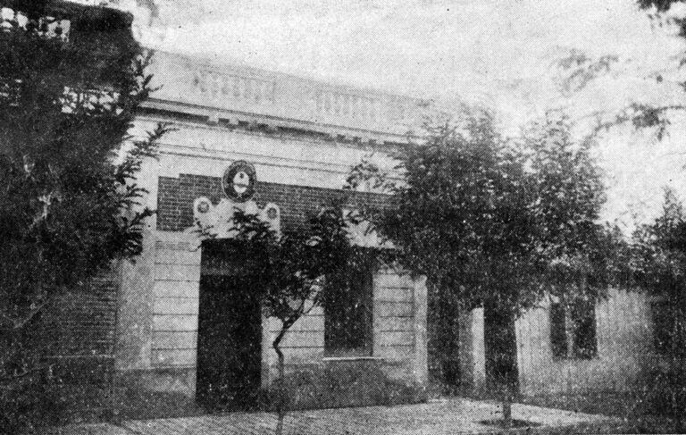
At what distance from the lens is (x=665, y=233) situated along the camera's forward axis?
15570mm

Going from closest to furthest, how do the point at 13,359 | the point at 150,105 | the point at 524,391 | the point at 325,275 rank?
the point at 13,359 → the point at 325,275 → the point at 150,105 → the point at 524,391

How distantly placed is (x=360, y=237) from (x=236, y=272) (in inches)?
104

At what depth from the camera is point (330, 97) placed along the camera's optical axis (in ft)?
39.9

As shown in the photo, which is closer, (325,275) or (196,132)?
(325,275)

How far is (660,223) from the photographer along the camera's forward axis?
1634 centimetres

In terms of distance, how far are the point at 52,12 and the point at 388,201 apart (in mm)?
7280

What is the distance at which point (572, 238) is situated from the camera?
8.93 metres

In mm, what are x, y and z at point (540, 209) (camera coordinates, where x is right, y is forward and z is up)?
(2919, 8820, 119)

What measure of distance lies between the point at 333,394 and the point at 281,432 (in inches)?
127

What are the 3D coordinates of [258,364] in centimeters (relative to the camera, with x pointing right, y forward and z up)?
(-157, 1110, -274)

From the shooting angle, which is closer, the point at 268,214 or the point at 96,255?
the point at 96,255

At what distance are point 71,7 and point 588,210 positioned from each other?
7.83m

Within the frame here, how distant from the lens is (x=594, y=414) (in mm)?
11055

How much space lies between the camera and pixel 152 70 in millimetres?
10539

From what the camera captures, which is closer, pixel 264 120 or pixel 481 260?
pixel 481 260

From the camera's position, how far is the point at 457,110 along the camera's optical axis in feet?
32.5

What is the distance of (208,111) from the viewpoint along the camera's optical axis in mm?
10688

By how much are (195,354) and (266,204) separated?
2986 mm

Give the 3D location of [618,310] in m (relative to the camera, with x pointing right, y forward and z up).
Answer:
(7.83, 16.98, -2.64)

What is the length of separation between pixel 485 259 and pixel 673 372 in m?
11.6

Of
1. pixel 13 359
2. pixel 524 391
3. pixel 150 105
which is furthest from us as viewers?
pixel 524 391

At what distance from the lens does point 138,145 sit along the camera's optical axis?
21.0ft
